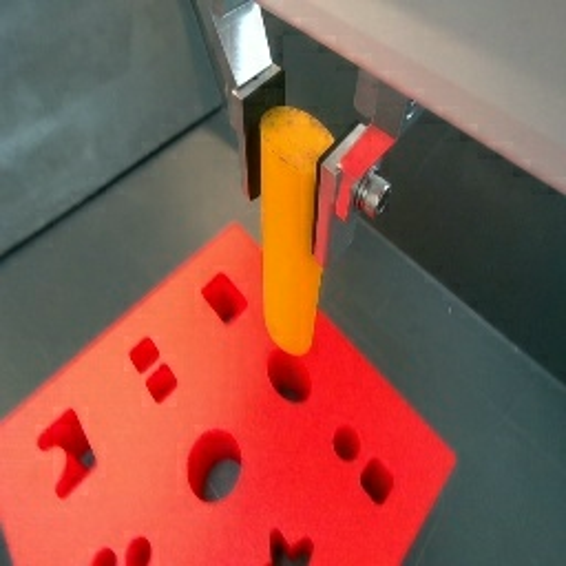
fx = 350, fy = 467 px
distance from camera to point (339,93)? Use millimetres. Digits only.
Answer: 364
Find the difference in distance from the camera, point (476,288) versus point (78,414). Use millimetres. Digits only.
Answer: 82
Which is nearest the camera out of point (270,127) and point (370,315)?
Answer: point (270,127)
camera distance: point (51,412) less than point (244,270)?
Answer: Yes
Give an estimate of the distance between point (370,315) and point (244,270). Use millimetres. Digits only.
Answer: 127
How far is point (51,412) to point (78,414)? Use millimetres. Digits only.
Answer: 20
